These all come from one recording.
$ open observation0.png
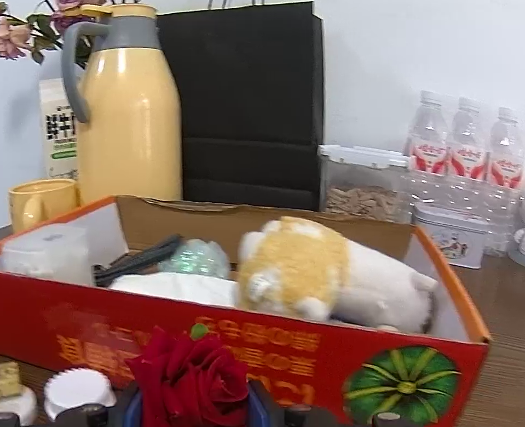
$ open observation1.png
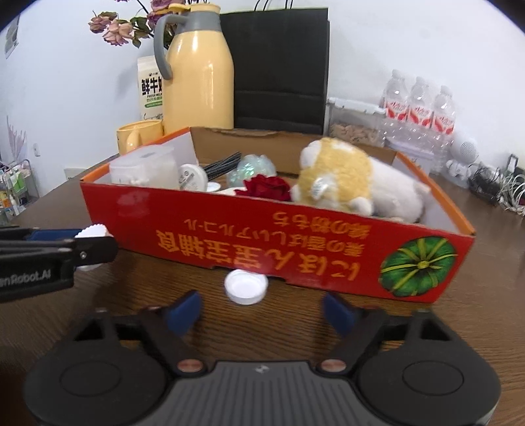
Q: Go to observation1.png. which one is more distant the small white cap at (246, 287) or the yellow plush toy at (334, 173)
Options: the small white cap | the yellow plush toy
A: the small white cap
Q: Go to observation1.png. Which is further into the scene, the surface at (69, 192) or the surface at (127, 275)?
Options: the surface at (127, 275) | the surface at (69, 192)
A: the surface at (69, 192)
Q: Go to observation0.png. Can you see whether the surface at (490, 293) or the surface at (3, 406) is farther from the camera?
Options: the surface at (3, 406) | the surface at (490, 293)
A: the surface at (490, 293)
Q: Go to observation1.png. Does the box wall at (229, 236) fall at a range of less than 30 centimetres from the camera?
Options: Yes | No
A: Yes
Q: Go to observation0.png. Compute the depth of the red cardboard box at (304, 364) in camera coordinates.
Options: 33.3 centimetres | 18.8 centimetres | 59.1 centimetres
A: 18.8 centimetres
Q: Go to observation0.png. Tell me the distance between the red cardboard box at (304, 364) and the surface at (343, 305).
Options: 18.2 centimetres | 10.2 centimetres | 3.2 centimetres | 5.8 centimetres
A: 5.8 centimetres
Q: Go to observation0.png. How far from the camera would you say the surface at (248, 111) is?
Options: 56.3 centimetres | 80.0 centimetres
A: 56.3 centimetres
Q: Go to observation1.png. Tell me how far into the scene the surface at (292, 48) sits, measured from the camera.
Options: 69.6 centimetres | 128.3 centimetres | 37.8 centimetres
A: 37.8 centimetres
